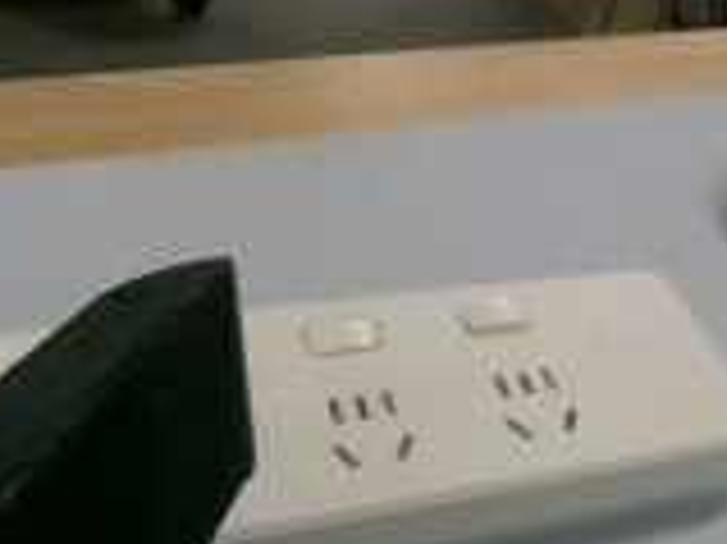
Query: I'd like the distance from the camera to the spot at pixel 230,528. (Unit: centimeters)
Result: It's 21.6 cm away.
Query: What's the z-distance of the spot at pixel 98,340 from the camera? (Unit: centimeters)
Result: Somewhere near 8.6 cm.
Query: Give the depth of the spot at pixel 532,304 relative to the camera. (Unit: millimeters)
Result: It's about 277 mm away.
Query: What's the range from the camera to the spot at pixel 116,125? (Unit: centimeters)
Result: The spot at pixel 116,125 sits about 42.4 cm away.
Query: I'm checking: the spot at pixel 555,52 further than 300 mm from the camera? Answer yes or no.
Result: Yes.
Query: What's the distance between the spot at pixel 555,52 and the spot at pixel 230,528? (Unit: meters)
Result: It's about 0.362 m.
